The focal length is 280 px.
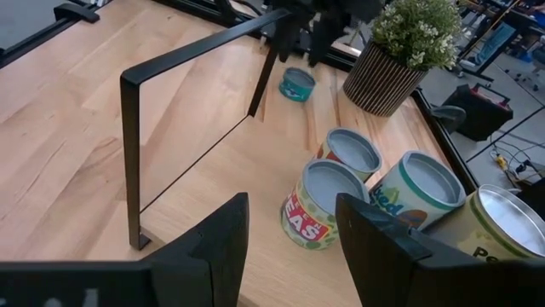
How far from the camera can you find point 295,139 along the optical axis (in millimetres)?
427

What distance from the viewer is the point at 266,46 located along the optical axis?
2.048ft

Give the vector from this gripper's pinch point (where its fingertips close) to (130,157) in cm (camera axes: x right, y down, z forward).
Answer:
(-9.3, -1.8, 5.4)

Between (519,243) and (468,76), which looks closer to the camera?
(519,243)

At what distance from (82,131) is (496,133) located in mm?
3624

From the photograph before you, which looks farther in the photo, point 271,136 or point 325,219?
point 271,136

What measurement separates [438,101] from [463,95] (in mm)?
507

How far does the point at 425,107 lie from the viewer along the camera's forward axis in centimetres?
65.4

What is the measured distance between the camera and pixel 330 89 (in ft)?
1.916

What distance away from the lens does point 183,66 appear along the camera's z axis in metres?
0.460

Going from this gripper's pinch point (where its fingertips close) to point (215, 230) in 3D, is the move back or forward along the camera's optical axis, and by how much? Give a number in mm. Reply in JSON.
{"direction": "back", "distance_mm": 37}

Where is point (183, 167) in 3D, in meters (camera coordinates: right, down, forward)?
(-0.100, 0.013, 0.319)

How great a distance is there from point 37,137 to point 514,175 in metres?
3.155

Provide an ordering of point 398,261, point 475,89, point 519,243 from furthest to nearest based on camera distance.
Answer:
point 475,89
point 519,243
point 398,261

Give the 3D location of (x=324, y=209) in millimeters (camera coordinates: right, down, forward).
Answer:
(43, 42, 216)

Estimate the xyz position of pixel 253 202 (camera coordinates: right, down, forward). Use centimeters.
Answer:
(-1.6, 4.5, 26.9)

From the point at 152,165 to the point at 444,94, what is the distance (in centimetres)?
358.6

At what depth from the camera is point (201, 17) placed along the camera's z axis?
610 mm

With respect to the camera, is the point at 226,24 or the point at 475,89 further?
the point at 475,89

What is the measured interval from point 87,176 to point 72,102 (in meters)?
0.117

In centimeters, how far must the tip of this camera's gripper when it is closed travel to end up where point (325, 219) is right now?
12.1

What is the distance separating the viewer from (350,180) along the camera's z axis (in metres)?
0.255

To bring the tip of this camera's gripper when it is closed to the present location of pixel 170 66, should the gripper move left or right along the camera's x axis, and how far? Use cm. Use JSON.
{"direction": "left", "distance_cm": 6.2}

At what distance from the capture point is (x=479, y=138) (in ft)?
8.414

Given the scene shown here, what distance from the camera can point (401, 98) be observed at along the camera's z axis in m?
0.550

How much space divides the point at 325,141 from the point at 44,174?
0.895 ft

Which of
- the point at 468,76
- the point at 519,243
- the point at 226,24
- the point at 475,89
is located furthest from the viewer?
the point at 468,76
